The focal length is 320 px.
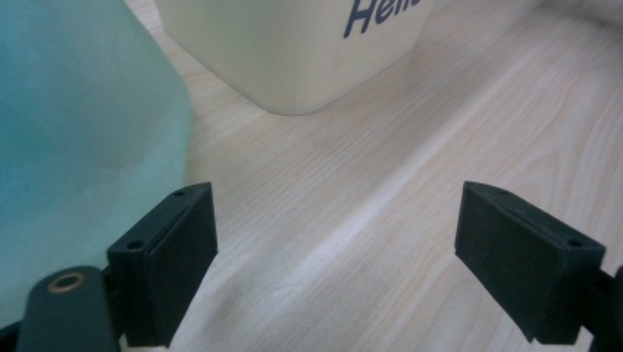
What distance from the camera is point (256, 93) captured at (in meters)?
0.170

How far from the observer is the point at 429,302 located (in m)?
0.124

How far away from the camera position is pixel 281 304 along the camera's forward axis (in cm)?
11.8

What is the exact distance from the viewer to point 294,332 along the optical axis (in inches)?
4.46

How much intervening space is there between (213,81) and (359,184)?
10.6 centimetres

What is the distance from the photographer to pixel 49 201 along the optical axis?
129 mm

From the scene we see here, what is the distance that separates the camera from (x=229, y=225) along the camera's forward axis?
5.32 inches

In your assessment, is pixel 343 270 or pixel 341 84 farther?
pixel 341 84

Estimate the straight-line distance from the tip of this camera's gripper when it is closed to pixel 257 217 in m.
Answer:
0.042

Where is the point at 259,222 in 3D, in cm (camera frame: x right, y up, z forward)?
(-2.2, -2.0, 13.7)

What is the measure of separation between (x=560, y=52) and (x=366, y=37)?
7.20 inches

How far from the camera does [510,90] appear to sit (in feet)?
0.686

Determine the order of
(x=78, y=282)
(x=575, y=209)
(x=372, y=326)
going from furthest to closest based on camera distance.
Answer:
(x=575, y=209)
(x=372, y=326)
(x=78, y=282)

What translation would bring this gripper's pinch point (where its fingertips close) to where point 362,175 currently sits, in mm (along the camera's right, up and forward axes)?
(15, 8, 43)

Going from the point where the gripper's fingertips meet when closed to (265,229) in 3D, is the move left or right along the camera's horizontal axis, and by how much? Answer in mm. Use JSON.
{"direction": "left", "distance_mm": 29}

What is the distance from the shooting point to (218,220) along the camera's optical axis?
5.35 inches

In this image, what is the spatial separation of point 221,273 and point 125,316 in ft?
0.194

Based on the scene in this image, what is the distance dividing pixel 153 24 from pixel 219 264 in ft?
0.599

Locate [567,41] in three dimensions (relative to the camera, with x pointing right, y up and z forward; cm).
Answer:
(20.6, 10.8, 25.4)

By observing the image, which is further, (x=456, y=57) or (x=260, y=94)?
(x=456, y=57)

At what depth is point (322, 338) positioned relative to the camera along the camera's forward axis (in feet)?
0.371

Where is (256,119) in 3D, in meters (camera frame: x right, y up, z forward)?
(-0.030, 0.031, 0.172)

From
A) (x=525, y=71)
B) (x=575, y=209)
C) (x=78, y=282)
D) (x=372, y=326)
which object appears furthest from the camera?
(x=525, y=71)

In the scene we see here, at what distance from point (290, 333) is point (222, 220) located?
0.174ft

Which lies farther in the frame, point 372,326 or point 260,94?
point 260,94

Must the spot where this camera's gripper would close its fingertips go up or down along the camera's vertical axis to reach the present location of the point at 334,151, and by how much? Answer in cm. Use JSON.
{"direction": "up", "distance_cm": 2.0}

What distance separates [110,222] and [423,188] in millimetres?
141
